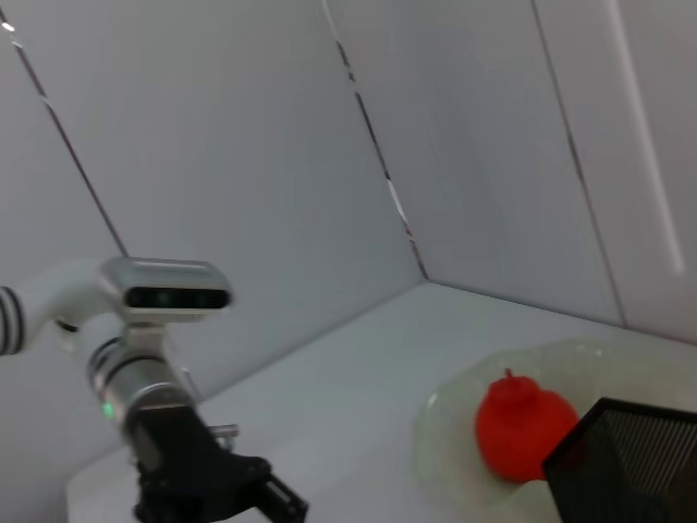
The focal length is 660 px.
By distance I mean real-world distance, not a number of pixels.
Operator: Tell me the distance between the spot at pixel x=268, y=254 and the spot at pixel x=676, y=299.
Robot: 0.549 m
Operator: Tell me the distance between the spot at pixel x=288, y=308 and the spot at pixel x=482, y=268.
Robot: 0.295 m
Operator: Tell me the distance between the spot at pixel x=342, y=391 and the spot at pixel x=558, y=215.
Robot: 0.327 m
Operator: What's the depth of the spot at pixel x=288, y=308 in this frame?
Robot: 0.987 m
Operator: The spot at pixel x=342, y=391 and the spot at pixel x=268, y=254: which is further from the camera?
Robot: the spot at pixel x=268, y=254
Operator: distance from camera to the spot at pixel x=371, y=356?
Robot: 0.873 m
